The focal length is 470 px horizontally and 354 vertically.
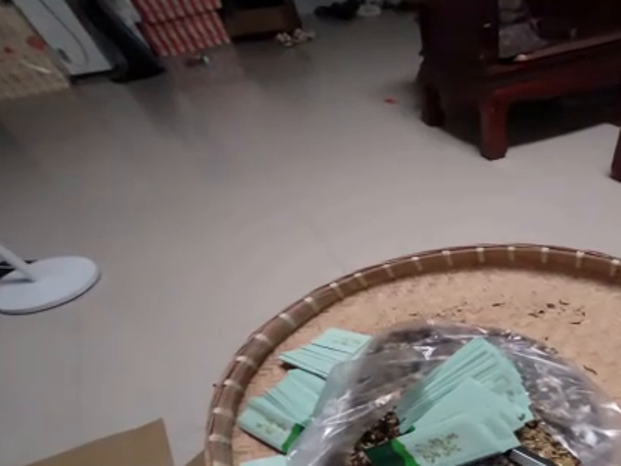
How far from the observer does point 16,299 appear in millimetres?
1834

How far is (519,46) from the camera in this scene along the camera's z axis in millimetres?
1893

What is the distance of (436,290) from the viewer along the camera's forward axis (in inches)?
29.73

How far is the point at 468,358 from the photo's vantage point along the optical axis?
0.406 m

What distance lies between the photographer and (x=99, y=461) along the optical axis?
0.690 metres

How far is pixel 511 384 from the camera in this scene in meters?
0.384

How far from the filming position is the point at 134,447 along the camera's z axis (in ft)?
2.335

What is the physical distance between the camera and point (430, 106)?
2.510 meters

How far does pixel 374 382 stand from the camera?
438mm
